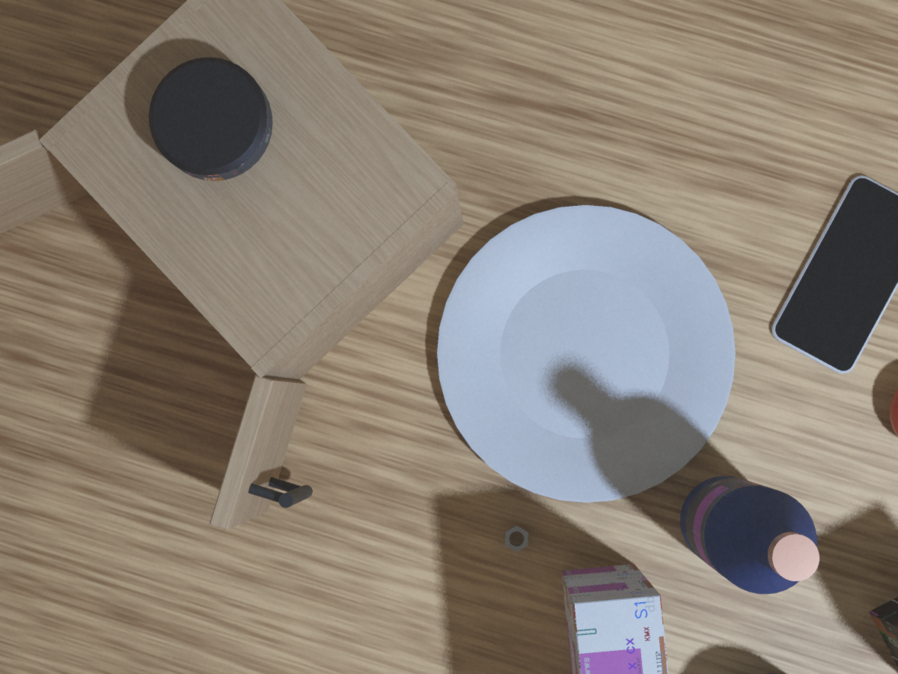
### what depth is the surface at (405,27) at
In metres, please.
1.3 m.

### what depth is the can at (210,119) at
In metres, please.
1.1 m.

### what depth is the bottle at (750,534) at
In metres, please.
1.0 m.

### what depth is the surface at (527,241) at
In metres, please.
1.3 m.

